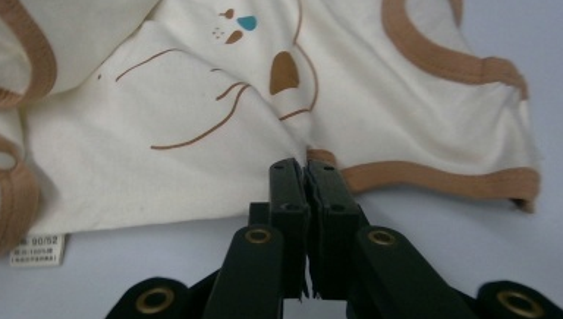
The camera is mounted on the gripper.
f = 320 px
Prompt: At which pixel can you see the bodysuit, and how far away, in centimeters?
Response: [179, 132], 13 cm

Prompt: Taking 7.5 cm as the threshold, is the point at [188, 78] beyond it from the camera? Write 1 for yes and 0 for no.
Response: 1

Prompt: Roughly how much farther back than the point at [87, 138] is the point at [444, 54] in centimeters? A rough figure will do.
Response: 2 cm.

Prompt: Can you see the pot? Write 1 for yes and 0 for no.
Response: 0

